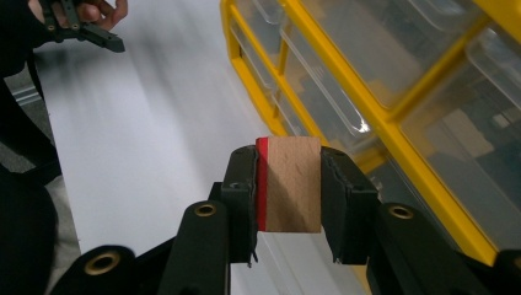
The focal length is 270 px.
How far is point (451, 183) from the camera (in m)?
0.143
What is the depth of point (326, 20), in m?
0.182
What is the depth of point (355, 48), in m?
0.168
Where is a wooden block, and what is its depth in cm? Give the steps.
Position in the image: (288, 167)
Edge pixels: (288, 137), (288, 231)
Span in pixels = 231 - 137 = 94 px
Physical span: about 2.8 cm
Distance = focal length * physical span / span in pixels = 270 * 2.8 / 94 = 8.0 cm
